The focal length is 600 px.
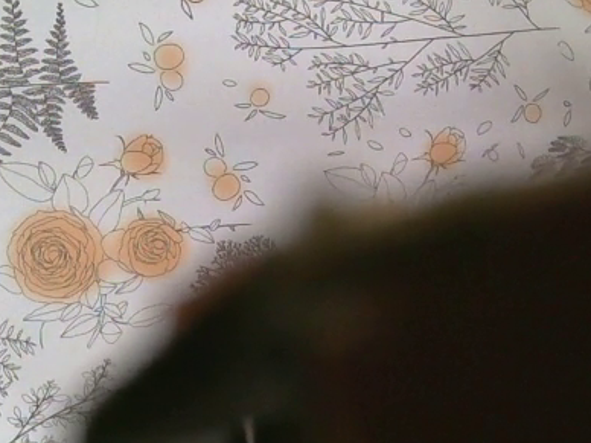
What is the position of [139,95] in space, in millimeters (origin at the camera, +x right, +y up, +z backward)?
(-68, 55, -258)

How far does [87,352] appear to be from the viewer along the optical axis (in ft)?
0.84

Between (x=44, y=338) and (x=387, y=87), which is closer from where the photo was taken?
(x=44, y=338)

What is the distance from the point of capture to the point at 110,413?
0.846 feet

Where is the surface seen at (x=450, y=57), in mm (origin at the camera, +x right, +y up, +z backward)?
(72, 76, -288)

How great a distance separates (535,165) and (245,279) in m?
0.15

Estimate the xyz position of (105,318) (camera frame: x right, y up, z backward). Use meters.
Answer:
(-0.084, -0.043, -0.257)

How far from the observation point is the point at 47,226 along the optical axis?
251 mm

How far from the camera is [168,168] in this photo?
262 mm

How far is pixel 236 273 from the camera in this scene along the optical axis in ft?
0.88

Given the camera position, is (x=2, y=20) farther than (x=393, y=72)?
No

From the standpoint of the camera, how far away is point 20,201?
24.9 centimetres

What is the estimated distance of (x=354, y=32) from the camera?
10.94 inches

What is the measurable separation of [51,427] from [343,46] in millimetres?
216

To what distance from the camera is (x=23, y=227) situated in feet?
0.82

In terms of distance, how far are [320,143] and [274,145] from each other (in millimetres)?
21

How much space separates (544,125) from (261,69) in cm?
14.0

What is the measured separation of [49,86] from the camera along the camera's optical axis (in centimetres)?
25.0

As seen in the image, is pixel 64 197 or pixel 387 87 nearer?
pixel 64 197

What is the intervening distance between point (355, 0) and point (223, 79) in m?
0.07

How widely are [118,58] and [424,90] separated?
139mm
